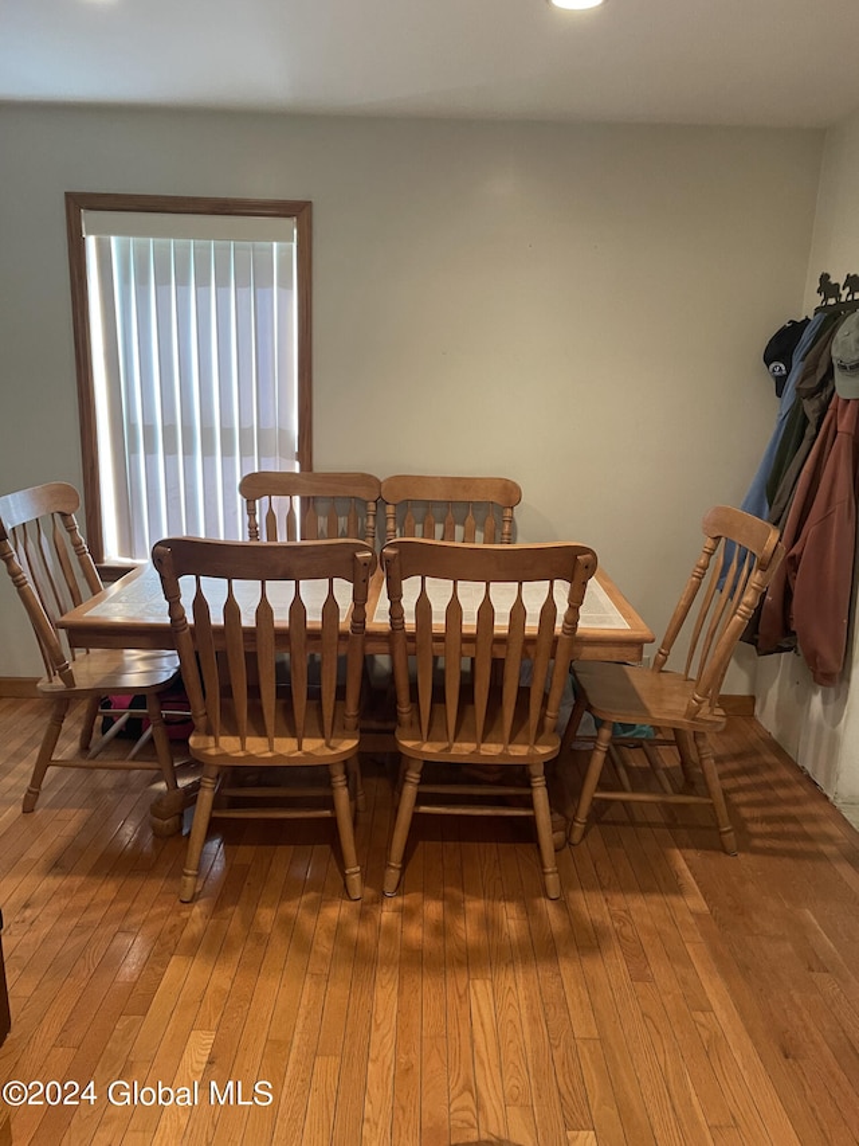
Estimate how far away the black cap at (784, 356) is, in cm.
289.8
